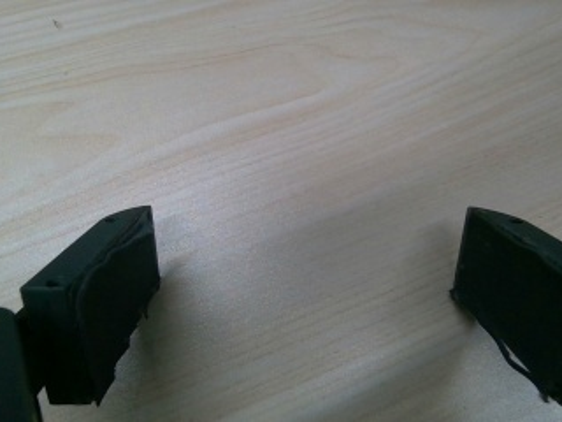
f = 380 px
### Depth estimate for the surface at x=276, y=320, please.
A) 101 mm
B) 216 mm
A

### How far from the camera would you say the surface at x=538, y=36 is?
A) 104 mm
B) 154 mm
B

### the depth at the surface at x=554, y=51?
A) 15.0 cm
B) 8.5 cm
A

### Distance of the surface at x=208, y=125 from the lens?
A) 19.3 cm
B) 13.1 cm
B

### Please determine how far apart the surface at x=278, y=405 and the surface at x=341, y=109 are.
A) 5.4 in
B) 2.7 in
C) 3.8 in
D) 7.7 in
C

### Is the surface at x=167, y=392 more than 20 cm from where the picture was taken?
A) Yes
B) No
B

